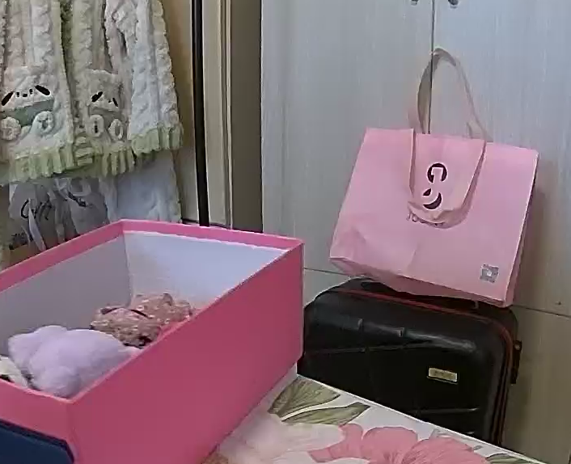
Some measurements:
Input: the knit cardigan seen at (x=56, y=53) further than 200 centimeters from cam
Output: Nope
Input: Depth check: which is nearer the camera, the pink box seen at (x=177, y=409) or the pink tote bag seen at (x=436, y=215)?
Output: pink box
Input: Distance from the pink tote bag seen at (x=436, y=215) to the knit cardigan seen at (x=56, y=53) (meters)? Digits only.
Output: 0.850
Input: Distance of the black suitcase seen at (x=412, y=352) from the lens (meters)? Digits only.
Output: 0.933
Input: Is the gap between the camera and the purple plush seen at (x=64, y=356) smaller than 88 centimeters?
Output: Yep
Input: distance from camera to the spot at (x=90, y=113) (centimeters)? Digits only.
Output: 128.4
